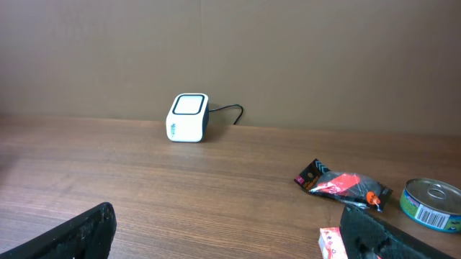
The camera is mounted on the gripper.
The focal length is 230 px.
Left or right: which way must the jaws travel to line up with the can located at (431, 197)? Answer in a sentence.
To bring the tool in line with the can located at (431, 197), nudge it right.

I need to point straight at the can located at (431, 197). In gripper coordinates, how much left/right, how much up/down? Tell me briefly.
Move the gripper 28.4 centimetres right and 15.2 centimetres down.

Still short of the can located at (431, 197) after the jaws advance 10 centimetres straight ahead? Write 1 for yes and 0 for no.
1

